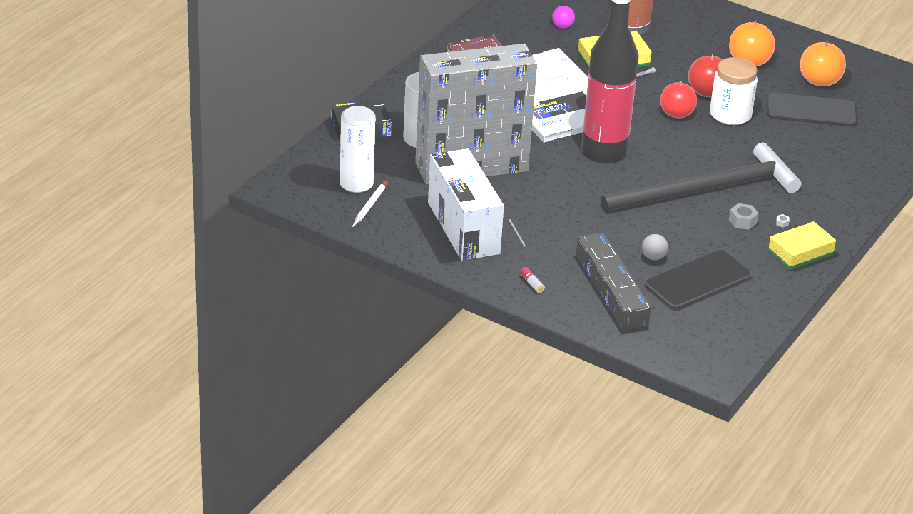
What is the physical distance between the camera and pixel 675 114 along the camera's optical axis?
3.568m

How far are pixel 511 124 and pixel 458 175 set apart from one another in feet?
0.536

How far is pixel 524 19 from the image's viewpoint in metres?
3.824

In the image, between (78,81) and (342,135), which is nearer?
(342,135)

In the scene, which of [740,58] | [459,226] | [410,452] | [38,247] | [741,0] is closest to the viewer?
[459,226]

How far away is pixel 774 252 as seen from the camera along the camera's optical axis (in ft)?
10.789

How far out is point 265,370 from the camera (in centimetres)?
377.1

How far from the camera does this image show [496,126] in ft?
11.065

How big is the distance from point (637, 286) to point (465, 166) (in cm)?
33.6

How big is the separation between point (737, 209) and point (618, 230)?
0.193 m

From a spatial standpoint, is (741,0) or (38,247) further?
(741,0)

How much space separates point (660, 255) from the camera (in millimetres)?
3250

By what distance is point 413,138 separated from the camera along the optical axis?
11.403 ft

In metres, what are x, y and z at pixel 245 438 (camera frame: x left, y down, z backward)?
(0.373, 0.322, -3.798)

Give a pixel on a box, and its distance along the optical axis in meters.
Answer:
[477, 107], 3.340 meters

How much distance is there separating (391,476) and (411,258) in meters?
0.871

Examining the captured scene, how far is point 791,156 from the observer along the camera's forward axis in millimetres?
3516

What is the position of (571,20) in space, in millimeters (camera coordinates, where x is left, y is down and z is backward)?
(-203, -418, -3786)
